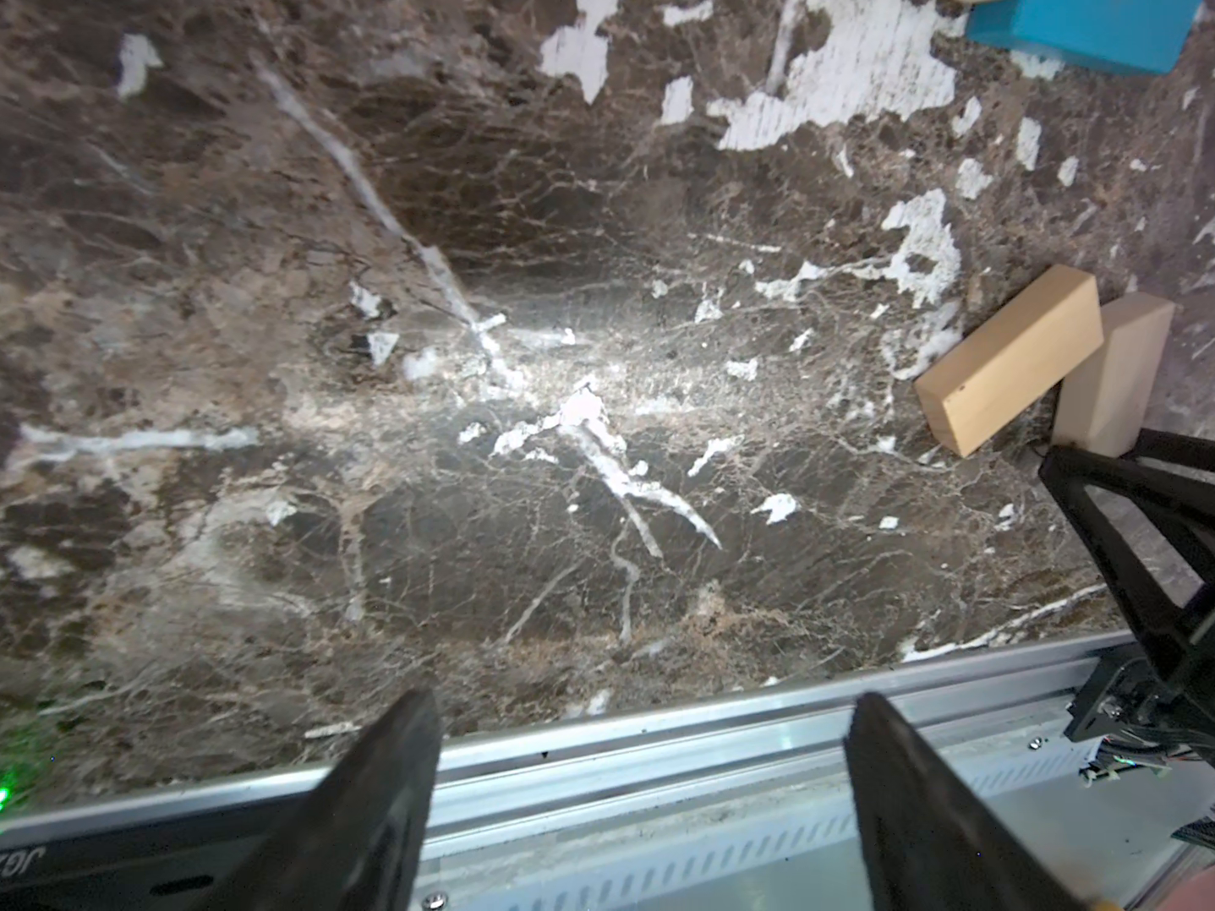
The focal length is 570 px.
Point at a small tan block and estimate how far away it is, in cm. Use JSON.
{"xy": [1034, 342], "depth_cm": 18.2}
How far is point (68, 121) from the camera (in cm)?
9.9
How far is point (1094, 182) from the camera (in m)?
0.180
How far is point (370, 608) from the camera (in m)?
0.162
